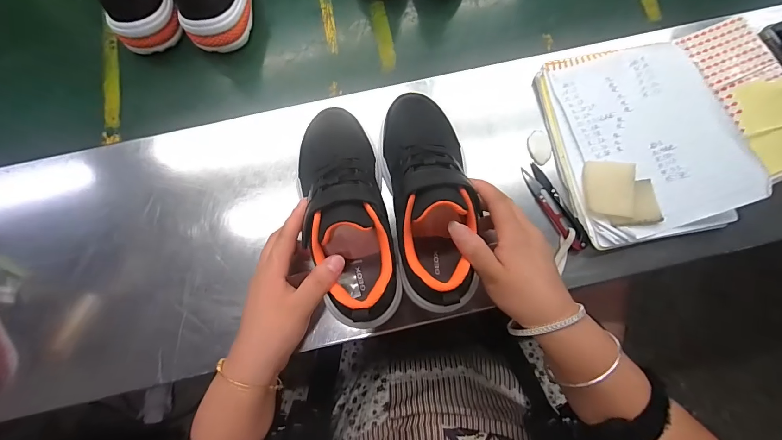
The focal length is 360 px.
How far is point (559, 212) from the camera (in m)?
0.37
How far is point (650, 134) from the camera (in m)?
0.35
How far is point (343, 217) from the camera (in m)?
0.29
